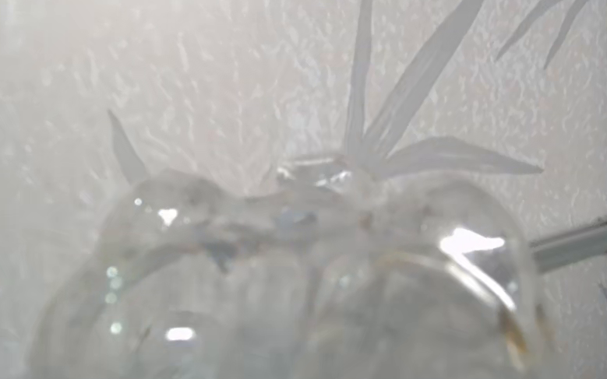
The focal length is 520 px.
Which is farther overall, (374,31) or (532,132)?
(532,132)

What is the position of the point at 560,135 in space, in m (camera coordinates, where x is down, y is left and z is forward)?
(-0.067, -0.334, 0.670)

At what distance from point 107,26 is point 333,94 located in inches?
8.49

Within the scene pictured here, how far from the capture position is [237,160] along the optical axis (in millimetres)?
488

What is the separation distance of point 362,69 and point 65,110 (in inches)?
11.07

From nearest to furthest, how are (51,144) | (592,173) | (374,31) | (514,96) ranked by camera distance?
(51,144) < (374,31) < (514,96) < (592,173)

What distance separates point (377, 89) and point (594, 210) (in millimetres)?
384

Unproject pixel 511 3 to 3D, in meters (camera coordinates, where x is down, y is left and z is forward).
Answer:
(-0.208, -0.248, 0.610)

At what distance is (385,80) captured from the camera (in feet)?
1.80

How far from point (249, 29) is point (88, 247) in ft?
0.74

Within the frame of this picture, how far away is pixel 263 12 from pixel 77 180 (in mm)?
214

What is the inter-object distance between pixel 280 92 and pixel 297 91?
0.70 inches

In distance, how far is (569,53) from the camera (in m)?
0.66

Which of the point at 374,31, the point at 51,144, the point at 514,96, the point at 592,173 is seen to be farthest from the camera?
the point at 592,173

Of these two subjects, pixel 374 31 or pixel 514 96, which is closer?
pixel 374 31

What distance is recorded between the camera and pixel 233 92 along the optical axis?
480 mm

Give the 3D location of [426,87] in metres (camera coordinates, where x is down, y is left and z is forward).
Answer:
(-0.107, -0.136, 0.572)

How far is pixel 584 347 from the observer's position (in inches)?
28.60

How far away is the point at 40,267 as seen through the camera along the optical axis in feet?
1.40

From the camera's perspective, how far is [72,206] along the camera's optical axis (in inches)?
17.03

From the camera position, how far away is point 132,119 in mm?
445

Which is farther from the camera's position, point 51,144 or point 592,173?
point 592,173

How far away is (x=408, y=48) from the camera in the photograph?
0.56 metres
